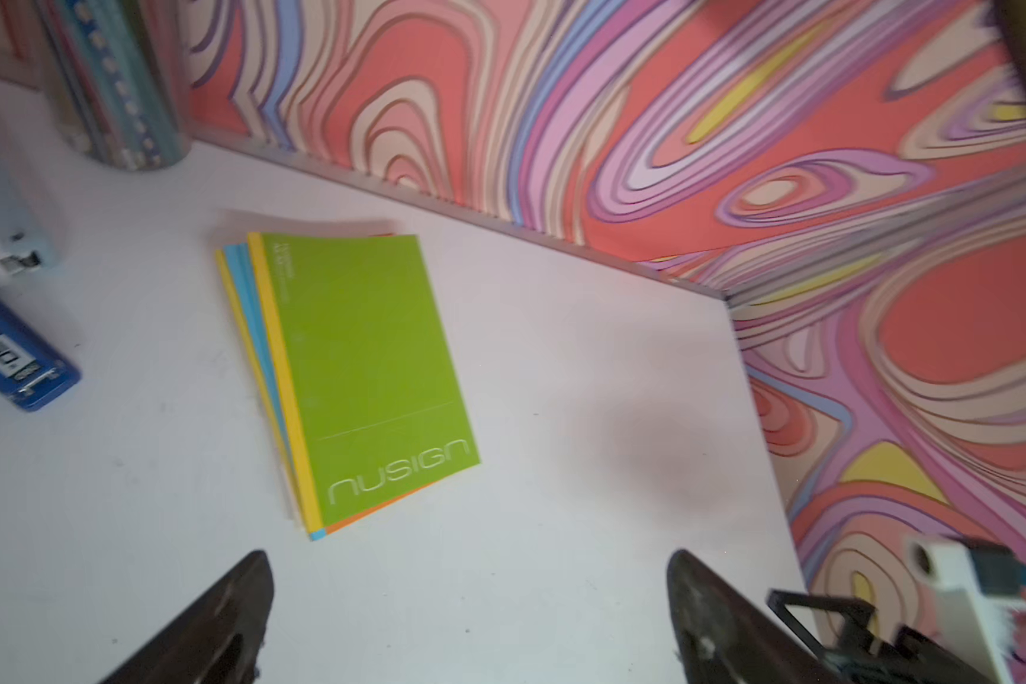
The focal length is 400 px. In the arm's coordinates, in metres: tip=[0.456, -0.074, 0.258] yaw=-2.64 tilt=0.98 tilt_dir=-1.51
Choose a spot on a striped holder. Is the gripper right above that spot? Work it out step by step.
Striped holder: at (122, 80)
Spot straight below the gripper: (286, 540)
Gap right in the picture ≈ -0.150 m
Gap up in the picture ≈ 0.258 m
Picture right, in the arm's axes = (cos(yaw), sin(yaw)) = (cos(-2.64), sin(-2.64)) = (-0.877, -0.481)
Picture up, in the arm's axes = (-sin(yaw), cos(yaw)) = (0.481, -0.877)
Move = gap right × picture right + gap up × picture up = -0.150 × (-0.877, -0.481) + 0.258 × (0.481, -0.877) = (0.256, -0.154) m
Target = tip + move = (0.456, -0.074) + (0.256, -0.154) = (0.712, -0.228) m
Length of the move = √(0.256² + (-0.154)²) = 0.299 m
Lined up (within 0.02 m)? 0.299 ≥ 0.02, so no
